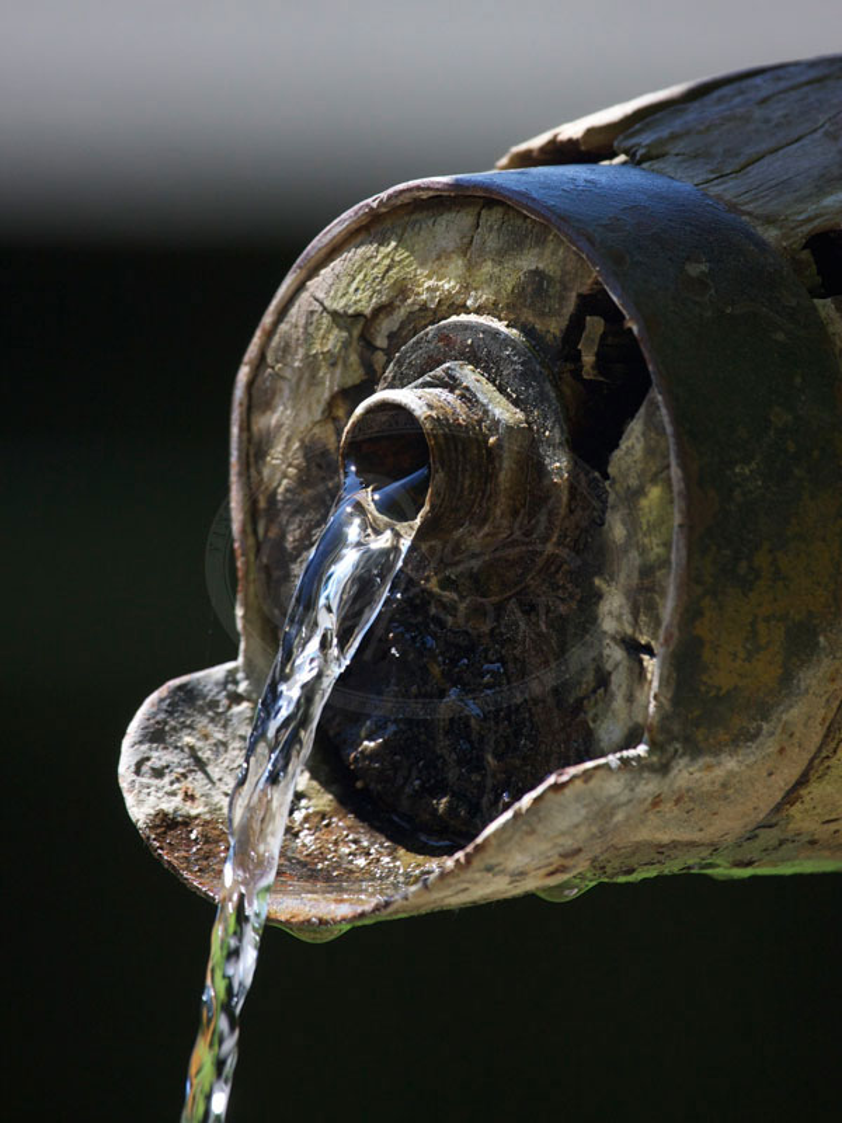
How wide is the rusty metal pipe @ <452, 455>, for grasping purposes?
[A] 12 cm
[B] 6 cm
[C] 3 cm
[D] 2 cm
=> C
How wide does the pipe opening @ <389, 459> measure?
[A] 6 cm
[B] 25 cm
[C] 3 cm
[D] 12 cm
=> C
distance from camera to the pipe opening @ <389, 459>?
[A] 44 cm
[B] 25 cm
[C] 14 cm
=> A
